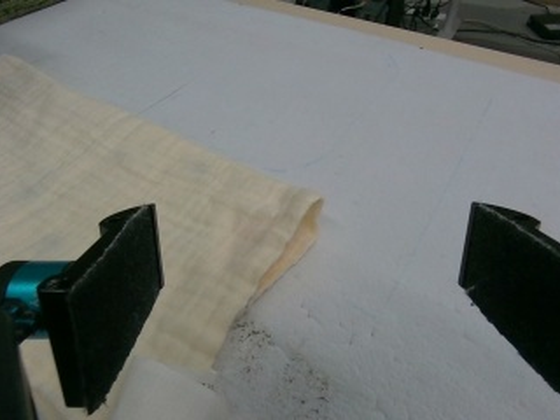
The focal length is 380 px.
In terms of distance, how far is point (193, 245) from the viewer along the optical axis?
0.192 m

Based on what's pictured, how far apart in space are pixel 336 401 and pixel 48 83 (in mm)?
311

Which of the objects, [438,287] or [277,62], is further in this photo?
[277,62]

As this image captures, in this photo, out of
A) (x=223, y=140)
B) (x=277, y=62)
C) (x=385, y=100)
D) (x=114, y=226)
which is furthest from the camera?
(x=277, y=62)

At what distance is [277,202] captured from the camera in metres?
0.206

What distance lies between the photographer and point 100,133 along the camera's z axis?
0.256 m

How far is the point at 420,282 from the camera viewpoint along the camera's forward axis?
0.176m

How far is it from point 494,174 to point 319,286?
0.426 feet

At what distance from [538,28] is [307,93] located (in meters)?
2.017

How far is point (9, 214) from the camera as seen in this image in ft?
0.685

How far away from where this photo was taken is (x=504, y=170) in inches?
8.90

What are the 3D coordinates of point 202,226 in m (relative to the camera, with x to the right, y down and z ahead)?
(-0.041, 0.009, 0.200)

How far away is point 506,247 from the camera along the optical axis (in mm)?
84

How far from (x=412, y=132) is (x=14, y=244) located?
24.3cm

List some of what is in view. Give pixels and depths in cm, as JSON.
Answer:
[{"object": "cloth", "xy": [76, 191], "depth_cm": 22.0}]

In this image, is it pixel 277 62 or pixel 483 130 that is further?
pixel 277 62

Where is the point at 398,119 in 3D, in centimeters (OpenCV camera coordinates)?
(8.0, -6.2, 26.1)

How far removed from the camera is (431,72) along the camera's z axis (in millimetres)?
302
